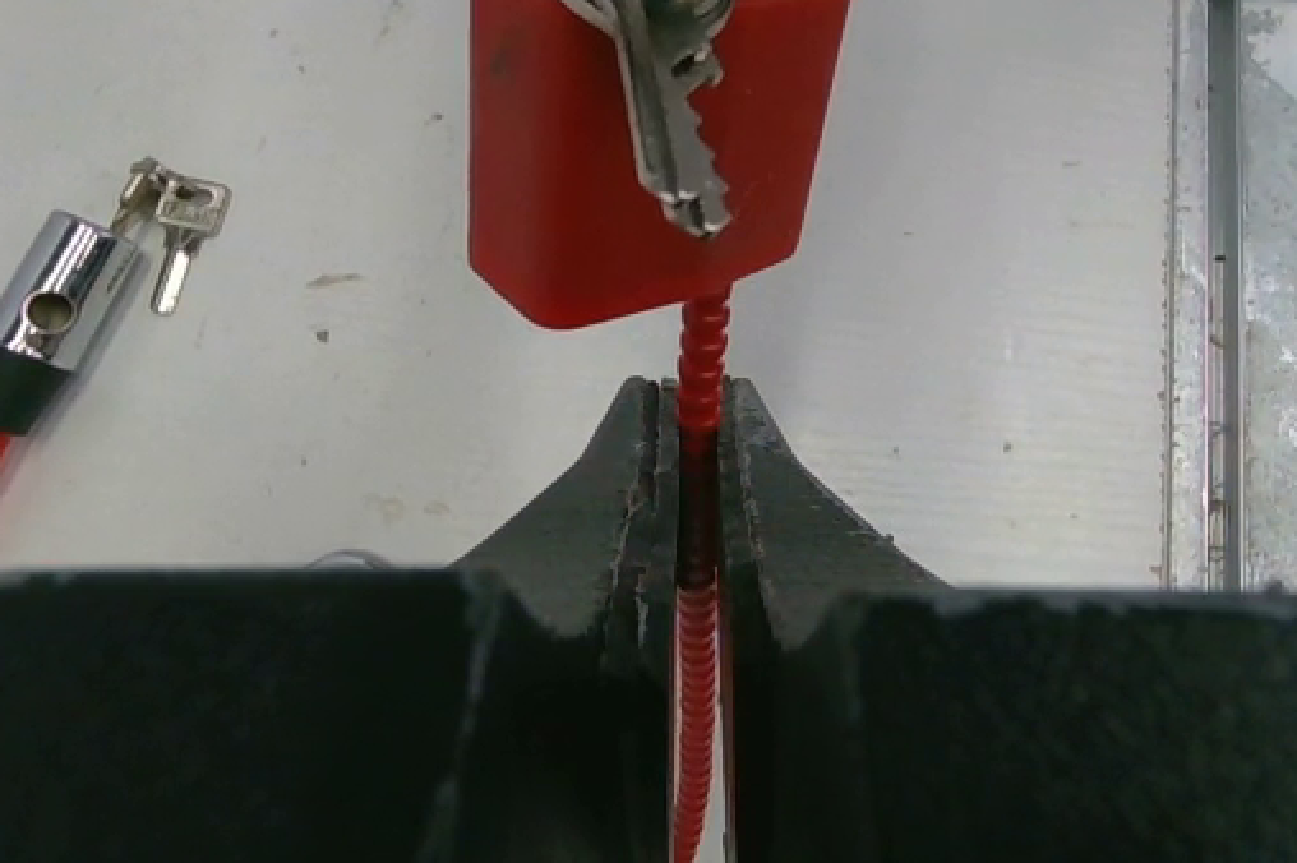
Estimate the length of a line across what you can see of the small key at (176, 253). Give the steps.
Actual span ~ 4.0 cm
Endpoints: (157, 312), (200, 181)
Span in the image = sqrt((200 - 157)**2 + (312 - 181)**2) = 138 px
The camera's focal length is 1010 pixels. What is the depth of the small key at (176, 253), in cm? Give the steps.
Depth = focal length * actual span / span in the image = 1010 * 4.0 / 138 = 29.3 cm
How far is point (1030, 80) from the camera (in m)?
0.292
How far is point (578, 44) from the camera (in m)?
0.078
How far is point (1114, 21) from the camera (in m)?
0.296
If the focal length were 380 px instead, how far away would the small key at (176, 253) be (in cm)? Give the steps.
Depth = focal length * actual span / span in the image = 380 * 4.0 / 138 = 11.0 cm
